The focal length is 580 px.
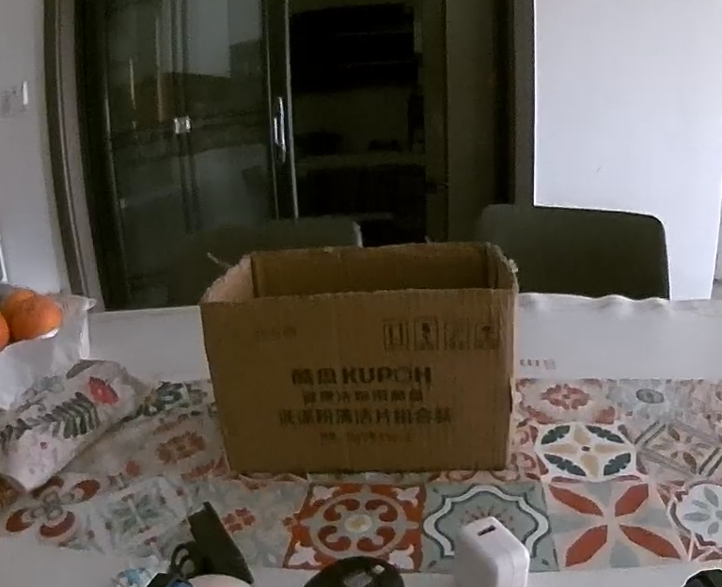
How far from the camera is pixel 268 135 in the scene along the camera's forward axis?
1792 mm

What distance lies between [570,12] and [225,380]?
149.8 cm

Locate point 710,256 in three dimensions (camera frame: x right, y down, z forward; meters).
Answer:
(1.074, -0.160, 1.581)

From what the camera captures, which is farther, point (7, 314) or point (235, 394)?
point (7, 314)

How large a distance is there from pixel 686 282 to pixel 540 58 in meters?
0.822

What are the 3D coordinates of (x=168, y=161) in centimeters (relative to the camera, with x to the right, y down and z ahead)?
(-65.3, -46.5, 186.8)

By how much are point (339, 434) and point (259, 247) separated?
0.616 m

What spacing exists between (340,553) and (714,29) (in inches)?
69.43

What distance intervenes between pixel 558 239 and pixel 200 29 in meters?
1.373

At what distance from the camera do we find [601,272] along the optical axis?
992 mm

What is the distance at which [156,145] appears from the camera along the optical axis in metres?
1.857

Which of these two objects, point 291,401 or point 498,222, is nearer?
point 291,401

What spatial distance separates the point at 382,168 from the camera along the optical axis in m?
1.883

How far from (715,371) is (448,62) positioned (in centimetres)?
144.6

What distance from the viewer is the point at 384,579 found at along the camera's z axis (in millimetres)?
302

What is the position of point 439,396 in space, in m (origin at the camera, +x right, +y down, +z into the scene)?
(0.057, 0.075, 0.414)

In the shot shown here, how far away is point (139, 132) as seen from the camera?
1.847m

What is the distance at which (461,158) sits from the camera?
183.5cm

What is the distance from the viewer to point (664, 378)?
22.37 inches

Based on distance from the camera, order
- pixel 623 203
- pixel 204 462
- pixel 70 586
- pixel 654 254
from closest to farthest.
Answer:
pixel 70 586 → pixel 204 462 → pixel 654 254 → pixel 623 203

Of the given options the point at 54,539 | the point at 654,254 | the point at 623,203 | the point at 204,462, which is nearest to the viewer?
the point at 54,539

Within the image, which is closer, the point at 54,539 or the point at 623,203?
the point at 54,539

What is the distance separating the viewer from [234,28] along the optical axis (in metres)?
1.707
